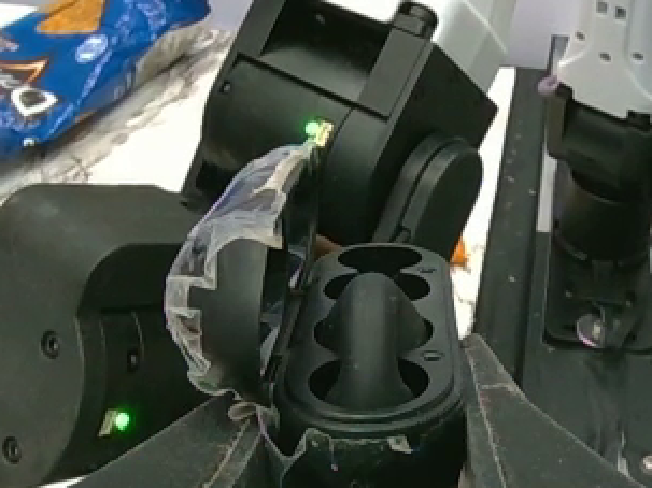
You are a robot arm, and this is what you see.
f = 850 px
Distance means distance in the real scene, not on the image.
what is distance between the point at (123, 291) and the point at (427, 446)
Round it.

Measured in 3D, the distance from the point at (123, 291) to the point at (427, 446) is 12 centimetres.

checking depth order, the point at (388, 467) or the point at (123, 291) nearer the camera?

Of the point at (388, 467) and the point at (123, 291), the shallower in depth is the point at (388, 467).

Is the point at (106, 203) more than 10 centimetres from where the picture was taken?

yes

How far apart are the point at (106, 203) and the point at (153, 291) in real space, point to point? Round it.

The point at (106, 203) and the point at (153, 291) sit about 3 centimetres from each other.

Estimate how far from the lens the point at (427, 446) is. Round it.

The camera is separated from the point at (427, 446) by 9 centimetres.

